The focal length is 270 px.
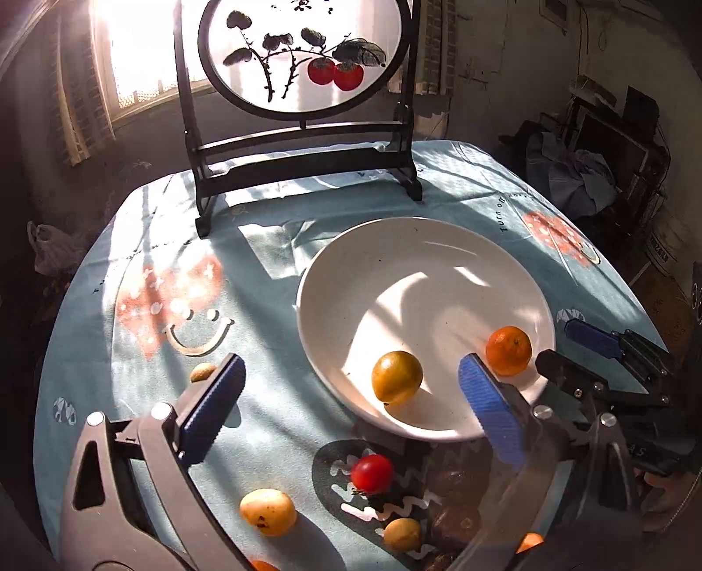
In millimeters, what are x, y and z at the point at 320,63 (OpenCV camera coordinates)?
(-44, -305, 292)

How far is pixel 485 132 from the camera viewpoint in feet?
3.42

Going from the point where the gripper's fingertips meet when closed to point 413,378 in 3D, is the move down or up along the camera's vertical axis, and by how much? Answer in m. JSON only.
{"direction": "down", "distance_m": 0.038}

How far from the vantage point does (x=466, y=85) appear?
0.89m

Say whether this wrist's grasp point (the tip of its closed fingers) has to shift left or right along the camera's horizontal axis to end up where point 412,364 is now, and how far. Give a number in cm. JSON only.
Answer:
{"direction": "right", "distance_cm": 4.5}

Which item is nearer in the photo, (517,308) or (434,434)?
(434,434)

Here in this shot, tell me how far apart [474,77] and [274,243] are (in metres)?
1.20

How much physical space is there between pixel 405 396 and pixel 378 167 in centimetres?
38.5

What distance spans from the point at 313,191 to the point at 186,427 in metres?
0.41

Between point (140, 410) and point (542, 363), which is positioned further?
point (140, 410)

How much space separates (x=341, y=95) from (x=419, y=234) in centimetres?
23.7

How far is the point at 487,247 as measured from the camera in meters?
0.30

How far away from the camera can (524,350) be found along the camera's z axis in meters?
0.20

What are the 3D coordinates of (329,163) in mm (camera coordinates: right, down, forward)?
(-36, -191, 418)

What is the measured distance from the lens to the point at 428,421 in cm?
18.6

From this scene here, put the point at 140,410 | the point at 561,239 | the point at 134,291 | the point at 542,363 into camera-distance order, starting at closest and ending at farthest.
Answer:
the point at 542,363 → the point at 140,410 → the point at 134,291 → the point at 561,239

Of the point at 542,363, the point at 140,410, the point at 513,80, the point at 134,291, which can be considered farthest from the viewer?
the point at 513,80

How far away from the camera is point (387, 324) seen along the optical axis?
253 mm

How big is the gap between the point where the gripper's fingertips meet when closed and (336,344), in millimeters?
104

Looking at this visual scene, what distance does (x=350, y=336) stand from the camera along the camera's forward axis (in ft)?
0.80

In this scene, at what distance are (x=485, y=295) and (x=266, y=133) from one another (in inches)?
14.88

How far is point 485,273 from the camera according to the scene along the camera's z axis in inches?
11.81

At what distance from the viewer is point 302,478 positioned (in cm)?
16.1

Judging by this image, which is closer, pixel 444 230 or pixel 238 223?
pixel 444 230

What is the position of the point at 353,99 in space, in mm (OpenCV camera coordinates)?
(4, -264, 337)

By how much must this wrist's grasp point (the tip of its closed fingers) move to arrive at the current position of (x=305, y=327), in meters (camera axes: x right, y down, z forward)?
(-0.037, 0.005, 0.087)

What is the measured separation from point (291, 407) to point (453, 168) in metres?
0.52
